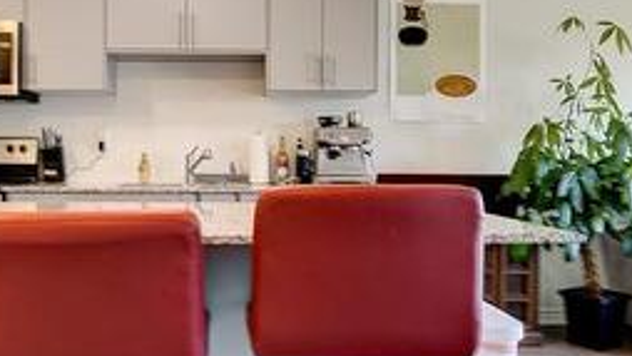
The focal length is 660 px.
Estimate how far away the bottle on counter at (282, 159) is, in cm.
403.5
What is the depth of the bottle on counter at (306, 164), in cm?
402.1
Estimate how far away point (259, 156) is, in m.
3.938
